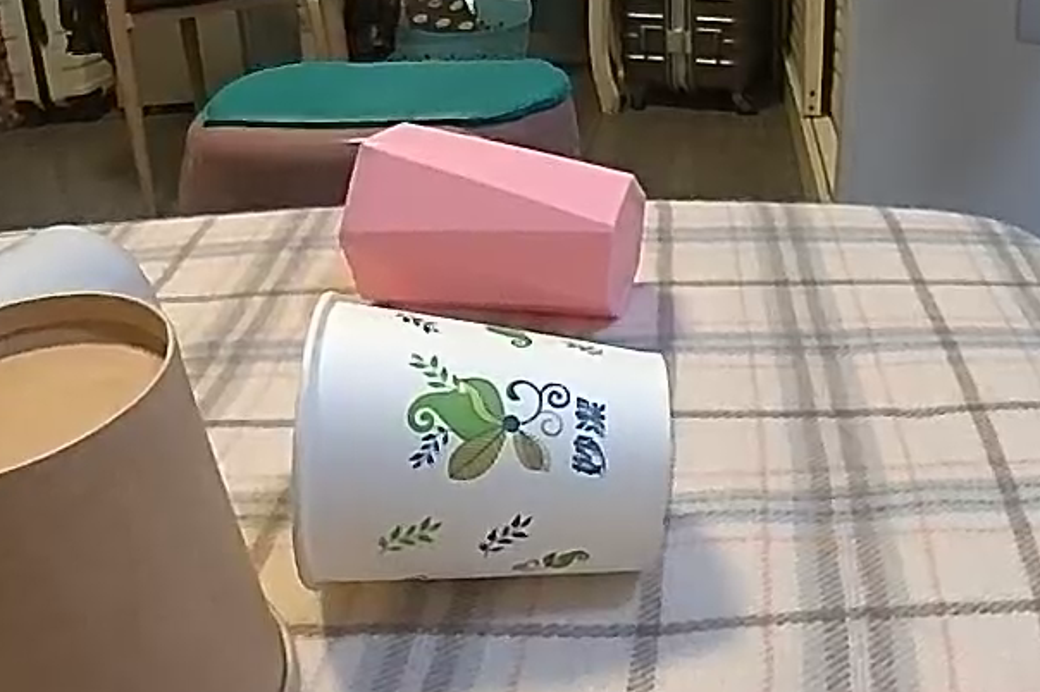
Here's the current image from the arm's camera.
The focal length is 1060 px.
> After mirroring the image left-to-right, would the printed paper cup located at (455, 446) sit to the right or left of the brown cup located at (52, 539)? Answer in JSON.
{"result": "left"}
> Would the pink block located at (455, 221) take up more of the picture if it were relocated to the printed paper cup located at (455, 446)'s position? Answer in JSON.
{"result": "yes"}
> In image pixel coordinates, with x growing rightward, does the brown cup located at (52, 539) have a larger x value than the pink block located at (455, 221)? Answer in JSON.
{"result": "no"}
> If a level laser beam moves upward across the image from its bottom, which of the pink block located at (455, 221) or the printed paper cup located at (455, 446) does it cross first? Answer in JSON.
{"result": "the printed paper cup"}
